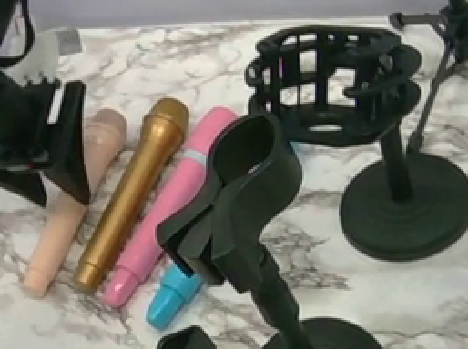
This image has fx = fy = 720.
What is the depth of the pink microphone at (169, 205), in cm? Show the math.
Actual span ~ 23.3 cm
Opposite edges: (111, 307), (224, 110)
Span in the image = sqrt((224 - 111)**2 + (307 - 110)**2) = 227 px
Distance = focal length * actual span / span in the image = 720 * 23.3 / 227 = 73.9 cm
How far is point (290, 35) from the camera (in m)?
0.451
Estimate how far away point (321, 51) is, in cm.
45.9
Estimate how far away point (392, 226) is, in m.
0.595
